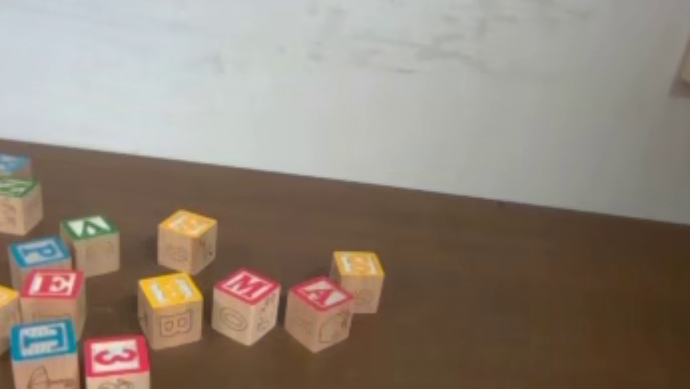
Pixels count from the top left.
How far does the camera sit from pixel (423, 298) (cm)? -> I'd say 46.9 cm.
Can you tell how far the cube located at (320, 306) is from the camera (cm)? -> About 38.6 cm.
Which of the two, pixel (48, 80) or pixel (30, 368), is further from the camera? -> That would be pixel (48, 80).
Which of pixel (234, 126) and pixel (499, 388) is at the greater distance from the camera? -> Pixel (234, 126) sits farther back.
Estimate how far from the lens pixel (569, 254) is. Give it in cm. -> Pixel (569, 254) sits about 57.1 cm away.
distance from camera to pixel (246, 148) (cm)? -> Close to 62.1 cm.
